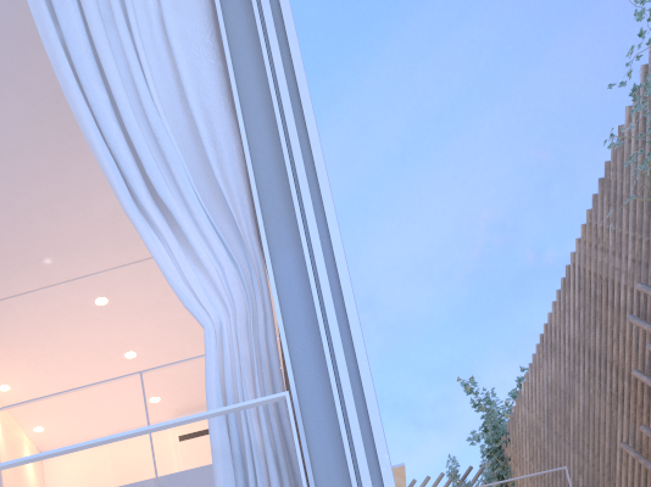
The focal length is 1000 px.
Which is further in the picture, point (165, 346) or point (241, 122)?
point (165, 346)

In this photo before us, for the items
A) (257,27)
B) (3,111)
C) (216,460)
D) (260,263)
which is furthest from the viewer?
(3,111)

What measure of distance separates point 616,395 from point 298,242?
3.63m

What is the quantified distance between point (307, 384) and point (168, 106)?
2.88 ft

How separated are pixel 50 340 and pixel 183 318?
2.10 feet

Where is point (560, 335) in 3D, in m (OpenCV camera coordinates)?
(1.38, 0.53, 6.36)

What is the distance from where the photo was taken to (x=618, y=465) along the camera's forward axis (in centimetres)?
550

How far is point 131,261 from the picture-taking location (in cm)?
461

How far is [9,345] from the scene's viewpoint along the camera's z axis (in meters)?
4.86

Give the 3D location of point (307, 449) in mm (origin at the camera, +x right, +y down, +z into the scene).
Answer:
(-26, 372, 1988)

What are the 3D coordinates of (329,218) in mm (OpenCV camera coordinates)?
(8, -44, 2275)

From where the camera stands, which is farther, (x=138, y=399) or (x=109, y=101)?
(x=138, y=399)

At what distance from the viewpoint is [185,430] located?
5.63m

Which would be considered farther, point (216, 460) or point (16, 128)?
point (16, 128)

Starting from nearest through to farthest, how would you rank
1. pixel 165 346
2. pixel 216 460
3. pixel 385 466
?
pixel 385 466 < pixel 216 460 < pixel 165 346

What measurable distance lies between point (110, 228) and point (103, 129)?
6.02 ft

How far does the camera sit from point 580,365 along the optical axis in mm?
5996

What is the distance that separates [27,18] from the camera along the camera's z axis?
143 inches

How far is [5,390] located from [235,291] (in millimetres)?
3172

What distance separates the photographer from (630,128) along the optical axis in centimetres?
476

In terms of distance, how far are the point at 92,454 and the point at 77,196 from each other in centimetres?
190

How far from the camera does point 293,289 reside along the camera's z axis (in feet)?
7.47

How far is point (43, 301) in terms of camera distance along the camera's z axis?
4.68 meters
